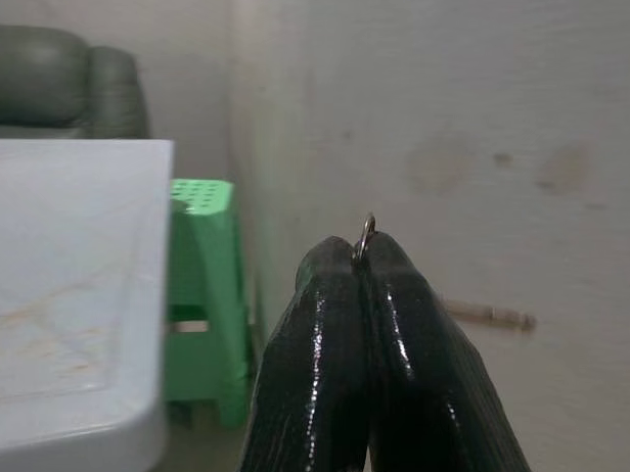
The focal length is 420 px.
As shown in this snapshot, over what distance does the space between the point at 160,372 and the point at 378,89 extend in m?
0.264

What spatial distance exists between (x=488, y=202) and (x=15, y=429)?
0.269 m

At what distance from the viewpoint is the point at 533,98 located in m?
0.187

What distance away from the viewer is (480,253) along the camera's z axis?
0.229 m

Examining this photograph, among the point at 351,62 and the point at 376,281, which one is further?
the point at 351,62

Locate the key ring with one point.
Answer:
(366, 234)

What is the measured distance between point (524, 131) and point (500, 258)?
64mm

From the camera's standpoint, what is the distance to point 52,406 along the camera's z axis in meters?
0.228

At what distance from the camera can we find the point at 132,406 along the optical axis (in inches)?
9.40

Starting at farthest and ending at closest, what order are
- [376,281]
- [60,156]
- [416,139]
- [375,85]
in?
[60,156]
[375,85]
[416,139]
[376,281]

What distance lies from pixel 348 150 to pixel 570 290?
26.9 centimetres

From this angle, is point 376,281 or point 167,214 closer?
point 376,281

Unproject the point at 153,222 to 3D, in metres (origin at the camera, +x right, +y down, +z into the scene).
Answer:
(-0.184, -0.016, 0.478)

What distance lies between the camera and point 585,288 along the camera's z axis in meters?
0.170

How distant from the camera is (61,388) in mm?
239

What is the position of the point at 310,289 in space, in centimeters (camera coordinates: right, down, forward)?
(-0.1, 0.9, 7.1)

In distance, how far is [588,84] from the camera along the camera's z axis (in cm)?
16.2

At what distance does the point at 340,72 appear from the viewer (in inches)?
16.47
